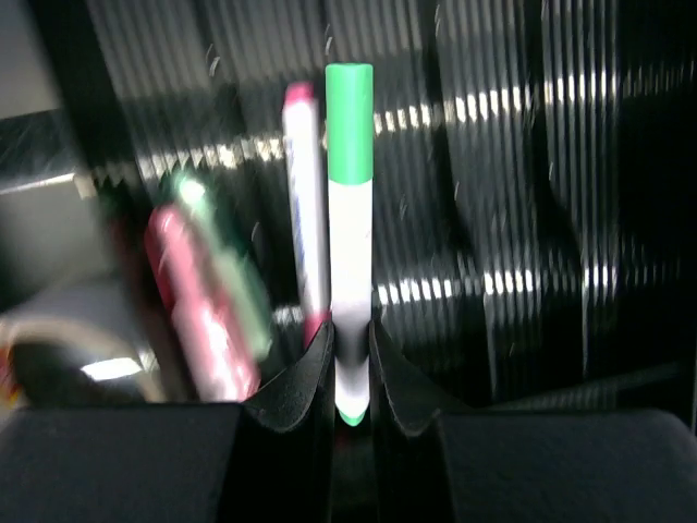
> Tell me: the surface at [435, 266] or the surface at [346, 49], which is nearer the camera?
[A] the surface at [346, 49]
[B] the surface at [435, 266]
[A] the surface at [346, 49]
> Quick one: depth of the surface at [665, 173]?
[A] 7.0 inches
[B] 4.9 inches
[A] 7.0 inches
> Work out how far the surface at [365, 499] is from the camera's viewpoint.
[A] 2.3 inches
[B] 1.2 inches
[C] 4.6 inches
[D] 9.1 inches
[D] 9.1 inches
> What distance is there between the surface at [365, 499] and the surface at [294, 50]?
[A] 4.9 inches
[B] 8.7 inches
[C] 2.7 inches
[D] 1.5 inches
[B] 8.7 inches
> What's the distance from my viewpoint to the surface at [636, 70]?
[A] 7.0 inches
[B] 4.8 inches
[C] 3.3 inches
[A] 7.0 inches
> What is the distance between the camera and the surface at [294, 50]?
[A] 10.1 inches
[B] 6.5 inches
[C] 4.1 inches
[B] 6.5 inches
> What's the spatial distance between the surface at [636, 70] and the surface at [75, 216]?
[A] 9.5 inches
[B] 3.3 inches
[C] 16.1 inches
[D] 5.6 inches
[A] 9.5 inches
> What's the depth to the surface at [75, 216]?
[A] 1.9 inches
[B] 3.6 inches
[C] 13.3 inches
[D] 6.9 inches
[D] 6.9 inches
